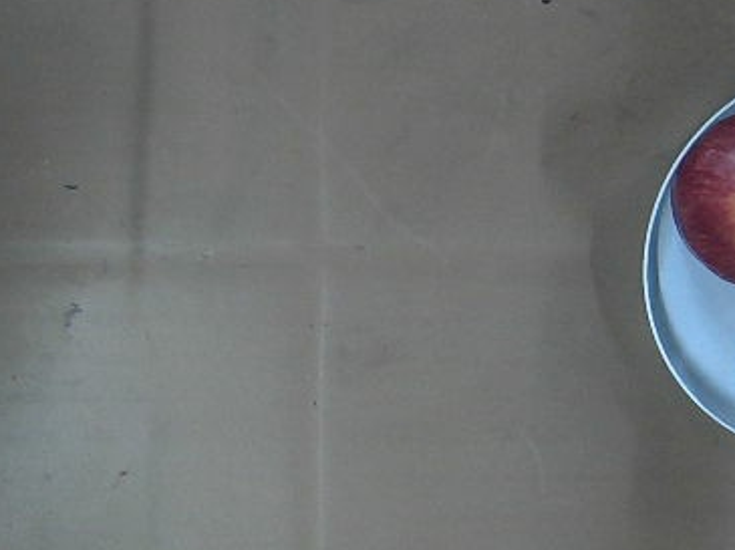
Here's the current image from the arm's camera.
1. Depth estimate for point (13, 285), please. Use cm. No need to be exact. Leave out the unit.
44
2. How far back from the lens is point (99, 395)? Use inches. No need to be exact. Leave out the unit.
17
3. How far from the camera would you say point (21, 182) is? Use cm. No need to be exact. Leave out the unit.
43
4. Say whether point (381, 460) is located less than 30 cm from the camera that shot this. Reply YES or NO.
NO
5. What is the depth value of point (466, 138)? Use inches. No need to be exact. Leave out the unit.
18
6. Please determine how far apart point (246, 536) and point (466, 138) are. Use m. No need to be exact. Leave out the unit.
0.22
